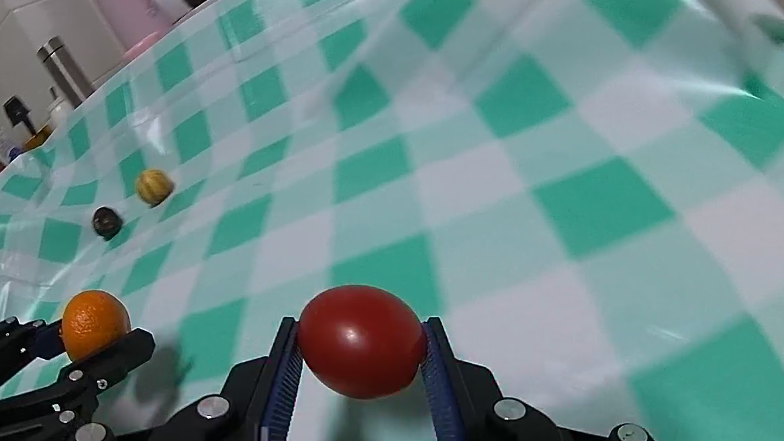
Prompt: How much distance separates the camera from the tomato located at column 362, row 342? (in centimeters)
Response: 11 centimeters.

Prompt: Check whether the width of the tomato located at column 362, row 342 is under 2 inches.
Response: Yes.

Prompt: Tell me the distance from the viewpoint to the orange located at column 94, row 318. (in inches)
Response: 7 inches.

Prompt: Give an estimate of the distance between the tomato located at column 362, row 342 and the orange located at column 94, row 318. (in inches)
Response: 6 inches.

